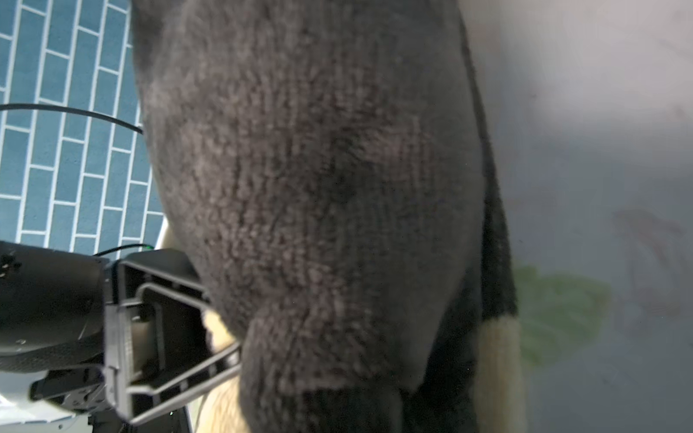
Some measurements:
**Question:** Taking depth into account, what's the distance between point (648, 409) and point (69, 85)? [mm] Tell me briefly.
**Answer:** approx 991 mm

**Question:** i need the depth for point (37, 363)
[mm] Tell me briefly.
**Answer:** It's about 158 mm away.

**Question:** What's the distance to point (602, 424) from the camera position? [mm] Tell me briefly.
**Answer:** Estimated at 85 mm.

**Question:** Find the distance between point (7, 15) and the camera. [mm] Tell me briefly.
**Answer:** Its depth is about 578 mm.

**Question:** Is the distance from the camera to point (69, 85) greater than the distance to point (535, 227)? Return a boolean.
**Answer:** true

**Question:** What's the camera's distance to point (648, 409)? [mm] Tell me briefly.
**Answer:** 79 mm.

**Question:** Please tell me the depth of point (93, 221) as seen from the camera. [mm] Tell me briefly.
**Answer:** Around 660 mm.

